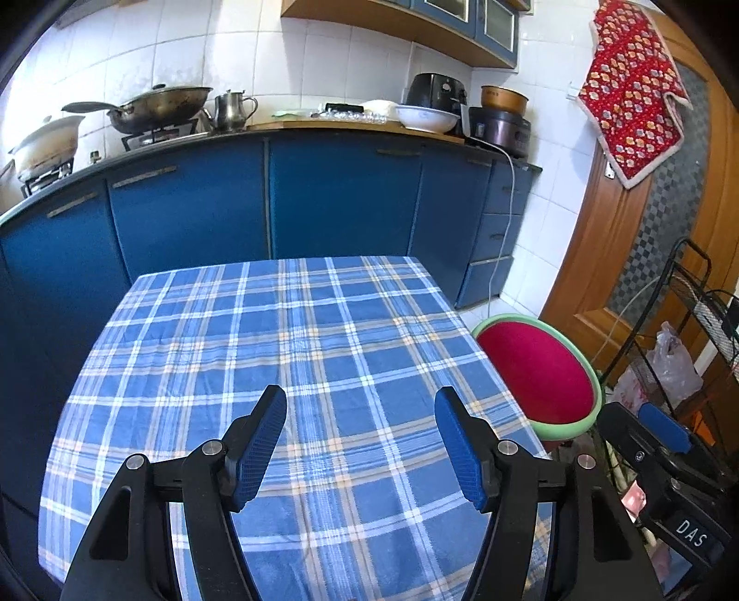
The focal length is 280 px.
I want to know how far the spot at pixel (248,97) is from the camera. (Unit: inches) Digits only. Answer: 28
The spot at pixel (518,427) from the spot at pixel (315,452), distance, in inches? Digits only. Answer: 8
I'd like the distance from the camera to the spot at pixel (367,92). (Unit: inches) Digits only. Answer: 39
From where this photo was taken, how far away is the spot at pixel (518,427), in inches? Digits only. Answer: 10
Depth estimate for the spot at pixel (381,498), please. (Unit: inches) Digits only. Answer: 8
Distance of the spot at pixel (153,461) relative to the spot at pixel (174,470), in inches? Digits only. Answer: 9
